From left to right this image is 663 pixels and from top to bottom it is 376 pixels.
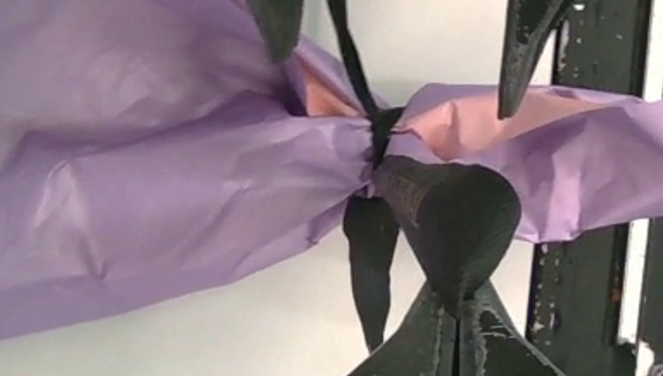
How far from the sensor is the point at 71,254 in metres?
0.351

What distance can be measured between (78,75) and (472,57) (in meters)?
0.194

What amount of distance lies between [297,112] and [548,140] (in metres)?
0.120

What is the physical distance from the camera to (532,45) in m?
0.211

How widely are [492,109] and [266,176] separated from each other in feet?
0.353

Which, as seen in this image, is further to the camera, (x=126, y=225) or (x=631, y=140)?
(x=126, y=225)

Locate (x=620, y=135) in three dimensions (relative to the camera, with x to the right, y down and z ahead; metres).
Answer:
(0.121, -0.022, 0.296)

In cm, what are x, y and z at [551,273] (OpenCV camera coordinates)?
(12.2, 4.8, 39.8)

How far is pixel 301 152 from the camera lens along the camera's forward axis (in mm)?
346

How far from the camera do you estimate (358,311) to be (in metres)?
0.410

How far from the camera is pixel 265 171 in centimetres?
34.9

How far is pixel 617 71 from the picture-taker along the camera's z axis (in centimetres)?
38.9

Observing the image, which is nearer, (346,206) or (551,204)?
(551,204)

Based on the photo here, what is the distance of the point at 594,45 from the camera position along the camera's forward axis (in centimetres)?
39.0

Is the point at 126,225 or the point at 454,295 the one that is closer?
the point at 454,295

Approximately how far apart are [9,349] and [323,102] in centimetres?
22.0

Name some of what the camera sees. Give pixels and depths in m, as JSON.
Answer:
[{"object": "ribbon", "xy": [456, 219], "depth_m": 0.143}]

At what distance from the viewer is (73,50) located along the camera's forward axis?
0.370 metres
